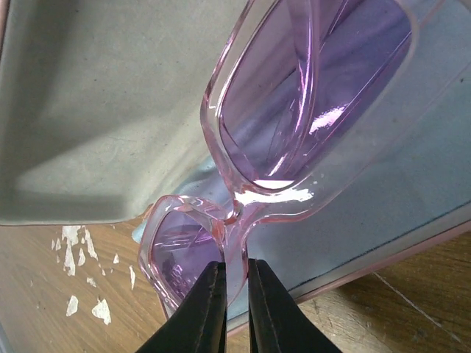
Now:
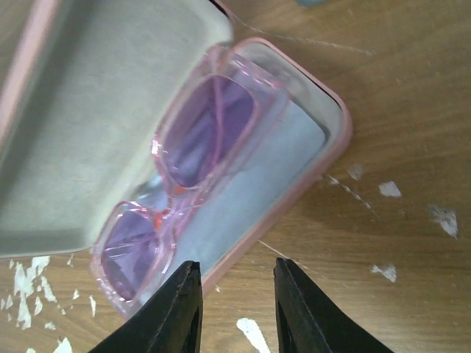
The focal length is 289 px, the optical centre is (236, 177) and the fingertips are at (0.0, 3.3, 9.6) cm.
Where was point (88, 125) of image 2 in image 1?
[133, 60]
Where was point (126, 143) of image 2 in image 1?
[185, 91]
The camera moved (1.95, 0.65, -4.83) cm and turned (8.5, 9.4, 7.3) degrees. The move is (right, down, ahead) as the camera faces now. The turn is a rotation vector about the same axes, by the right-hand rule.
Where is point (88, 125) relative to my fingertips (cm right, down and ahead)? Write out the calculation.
Match in image 1: (133, 60)
Lens distortion: small
Without the rotation = (133, 60) rotated by (-8.5, -9.4, -7.3) degrees = (70, 118)
Parallax in x = 70 − 88 = -18 px
Pixels from centre = 70 − 236 = -166 px
Depth = (focal length × move right − pixels from centre × move ahead) ÷ parallax = (289 × 1.95 − (-166) × (-4.83)) ÷ (-18) = (563.55 − 801.78) ÷ (-18) = -238.23 ÷ (-18) = 13.2 cm
Right of the camera = (x − centre x) × depth ÷ focal length = (88 − 236) × 13.2 ÷ 289 = -6.8 cm
Down from the camera = (y − centre y) × depth ÷ focal length = (125 − 177) × 13.2 ÷ 289 = -2.4 cm
From the fingertips = (right, down, depth) − fingertips = (-6.8, -2.4, 13.2) − (0.0, 3.3, 9.6) = (-6.8, -5.7, 3.6) cm
Between the fingers? no
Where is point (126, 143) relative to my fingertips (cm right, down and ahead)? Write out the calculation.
Match in image 1: (185, 91)
Lens distortion: small
Without the rotation = (185, 91) rotated by (-8.5, -9.4, -7.3) degrees = (129, 143)
Parallax in x = 129 − 126 = 3 px, too small to triangulate
Depth ≈ 15.3 cm
Right of the camera = (x − centre x) × depth ÷ focal length = (126 − 236) × 15.3 ÷ 289 = -5.8 cm
Down from the camera = (y − centre y) × depth ÷ focal length = (143 − 177) × 15.3 ÷ 289 = -1.8 cm
From the fingertips = (right, down, depth) − fingertips = (-5.8, -1.8, 15.3) − (0.0, 3.3, 9.6) = (-5.8, -5.1, 5.7) cm
Between the fingers? no
